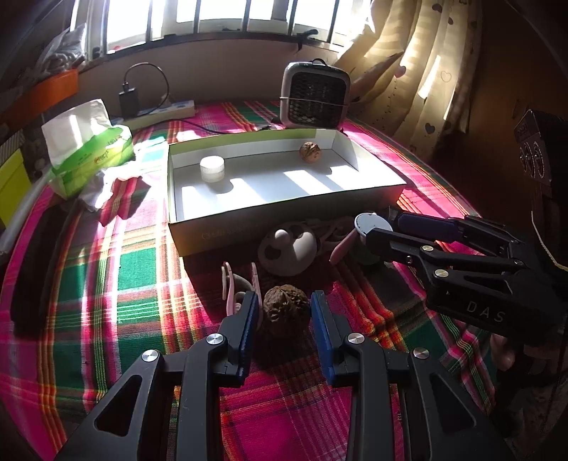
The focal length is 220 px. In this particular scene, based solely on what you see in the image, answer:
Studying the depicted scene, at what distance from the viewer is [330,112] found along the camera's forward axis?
328 mm

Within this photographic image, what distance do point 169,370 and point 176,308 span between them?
0.079m

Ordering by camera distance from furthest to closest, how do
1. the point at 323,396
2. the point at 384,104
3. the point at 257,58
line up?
the point at 384,104 > the point at 257,58 > the point at 323,396

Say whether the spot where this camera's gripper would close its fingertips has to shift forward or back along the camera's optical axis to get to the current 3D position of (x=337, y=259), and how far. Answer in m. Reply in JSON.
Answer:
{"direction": "forward", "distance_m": 0.033}

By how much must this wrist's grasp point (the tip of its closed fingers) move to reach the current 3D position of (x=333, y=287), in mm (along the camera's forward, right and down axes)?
(30, 38, 0)

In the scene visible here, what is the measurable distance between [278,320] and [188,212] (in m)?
0.134

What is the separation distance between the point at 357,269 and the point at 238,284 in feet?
0.321

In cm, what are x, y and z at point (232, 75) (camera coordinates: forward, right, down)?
(48.4, -14.8, -47.8)

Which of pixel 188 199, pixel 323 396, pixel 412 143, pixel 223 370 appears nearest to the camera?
pixel 223 370

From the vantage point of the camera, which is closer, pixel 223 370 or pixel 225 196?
pixel 223 370

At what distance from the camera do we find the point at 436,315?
0.149 meters

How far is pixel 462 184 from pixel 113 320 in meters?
1.178

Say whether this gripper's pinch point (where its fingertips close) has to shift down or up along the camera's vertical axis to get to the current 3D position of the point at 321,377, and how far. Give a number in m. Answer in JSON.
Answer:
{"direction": "down", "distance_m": 0.049}

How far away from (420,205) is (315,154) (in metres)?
0.161

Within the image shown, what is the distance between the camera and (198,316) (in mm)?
132

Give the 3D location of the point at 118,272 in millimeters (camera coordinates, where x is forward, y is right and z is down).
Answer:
(142, -136, 26)

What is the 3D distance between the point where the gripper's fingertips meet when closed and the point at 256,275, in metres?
0.027

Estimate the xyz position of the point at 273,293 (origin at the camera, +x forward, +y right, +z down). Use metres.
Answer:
(0.121, -0.006, 0.029)

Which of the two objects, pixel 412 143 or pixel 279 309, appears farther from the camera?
pixel 412 143

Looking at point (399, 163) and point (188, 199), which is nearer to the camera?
point (188, 199)

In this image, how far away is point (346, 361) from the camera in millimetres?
69

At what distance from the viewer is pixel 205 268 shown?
15.8 cm

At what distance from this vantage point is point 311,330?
0.445 ft

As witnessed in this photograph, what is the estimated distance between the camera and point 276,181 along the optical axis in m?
0.240

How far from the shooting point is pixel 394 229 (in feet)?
0.633

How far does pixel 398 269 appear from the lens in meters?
0.179

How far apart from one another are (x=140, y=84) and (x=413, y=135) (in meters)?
1.034
